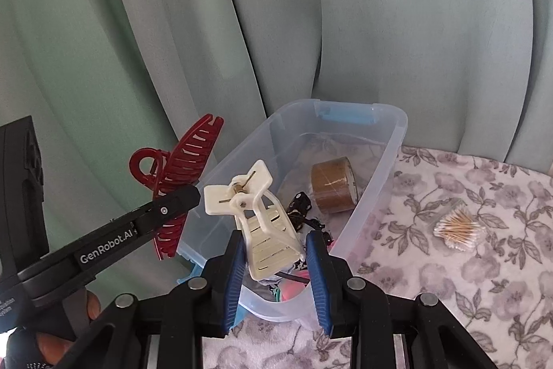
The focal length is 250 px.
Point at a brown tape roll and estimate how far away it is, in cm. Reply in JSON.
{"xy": [334, 186], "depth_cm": 35.3}
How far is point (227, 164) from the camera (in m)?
0.331
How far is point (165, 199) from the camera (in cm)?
15.7
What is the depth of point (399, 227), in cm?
34.4
